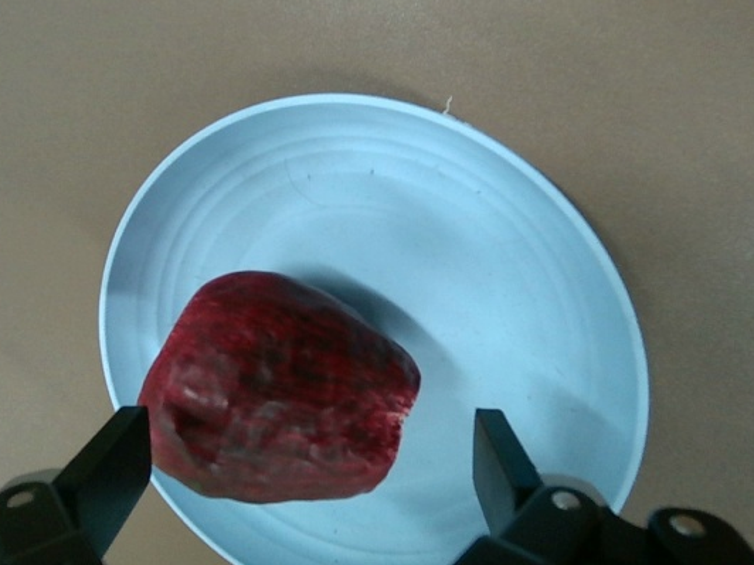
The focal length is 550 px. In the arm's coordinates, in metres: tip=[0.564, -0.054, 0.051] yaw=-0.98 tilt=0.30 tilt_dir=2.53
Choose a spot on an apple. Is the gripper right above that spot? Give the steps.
Apple: at (278, 383)
Where the gripper would land: (311, 440)
Offset right in the picture ≈ -0.004 m
Offset up in the picture ≈ 0.024 m
Picture right, in the arm's axes = (cos(yaw), sin(yaw)) = (cos(-0.98), sin(-0.98)) = (0.557, -0.830)
Picture up, in the arm's axes = (-sin(yaw), cos(yaw)) = (0.830, 0.557)
Move = offset right × picture right + offset up × picture up = -0.004 × (0.557, -0.830) + 0.024 × (0.830, 0.557) = (0.018, 0.017) m
New position = tip + move = (0.564, -0.054) + (0.018, 0.017) = (0.582, -0.037) m
Distance to move = √(0.018² + 0.017²) = 0.025 m
Lined up (within 0.02 m)? 0.025 ≥ 0.02, so no
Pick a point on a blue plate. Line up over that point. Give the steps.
Blue plate: at (510, 255)
Where the gripper would land: (311, 440)
Offset right in the picture ≈ 0.056 m
Offset up in the picture ≈ 0.049 m
Picture right, in the arm's axes = (cos(yaw), sin(yaw)) = (cos(-0.98), sin(-0.98)) = (0.557, -0.830)
Picture up, in the arm's axes = (-sin(yaw), cos(yaw)) = (0.830, 0.557)
Move = offset right × picture right + offset up × picture up = 0.056 × (0.557, -0.830) + 0.049 × (0.830, 0.557) = (0.072, -0.019) m
New position = tip + move = (0.564, -0.054) + (0.072, -0.019) = (0.636, -0.073) m
Distance to move = √(0.072² + (-0.019)²) = 0.074 m
Lined up to begin with (within 0.02 m)? 0.074 ≥ 0.02, so no
